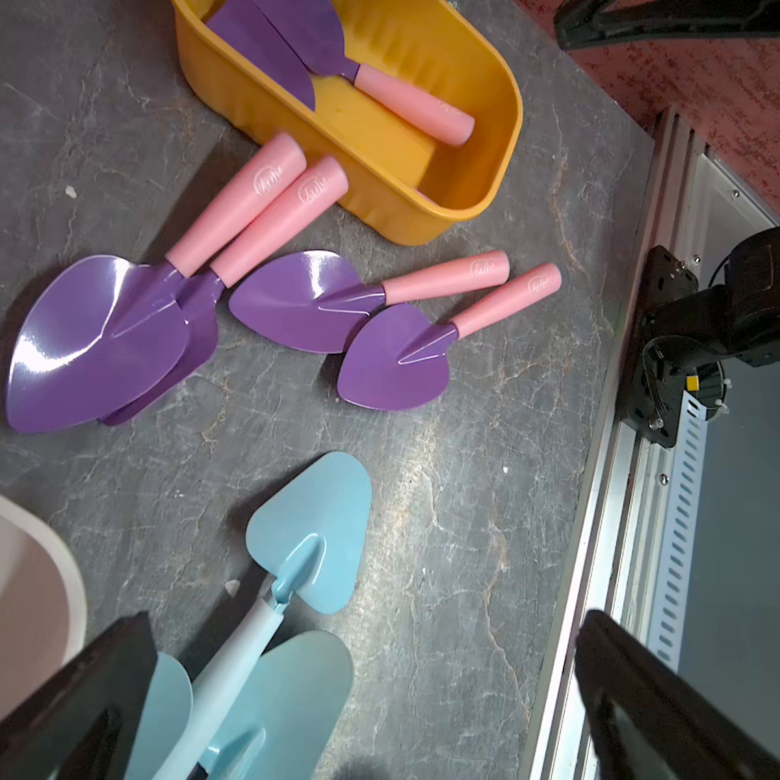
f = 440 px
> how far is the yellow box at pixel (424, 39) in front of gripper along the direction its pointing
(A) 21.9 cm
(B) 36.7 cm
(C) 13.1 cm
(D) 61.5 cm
(B) 36.7 cm
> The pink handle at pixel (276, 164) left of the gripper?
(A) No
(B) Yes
(B) Yes
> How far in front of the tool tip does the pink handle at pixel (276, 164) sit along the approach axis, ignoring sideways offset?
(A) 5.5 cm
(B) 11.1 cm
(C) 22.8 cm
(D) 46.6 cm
(C) 22.8 cm
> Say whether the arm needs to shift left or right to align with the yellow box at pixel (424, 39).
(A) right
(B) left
(A) right
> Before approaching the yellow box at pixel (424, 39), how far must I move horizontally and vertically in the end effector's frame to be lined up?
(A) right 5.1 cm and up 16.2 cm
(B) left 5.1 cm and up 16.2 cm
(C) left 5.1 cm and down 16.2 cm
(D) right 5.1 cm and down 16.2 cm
(A) right 5.1 cm and up 16.2 cm
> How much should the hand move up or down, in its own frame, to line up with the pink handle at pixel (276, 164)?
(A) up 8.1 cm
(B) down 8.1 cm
(A) up 8.1 cm
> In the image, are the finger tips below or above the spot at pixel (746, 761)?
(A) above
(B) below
(A) above
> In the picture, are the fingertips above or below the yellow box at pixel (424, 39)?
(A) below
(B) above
(A) below
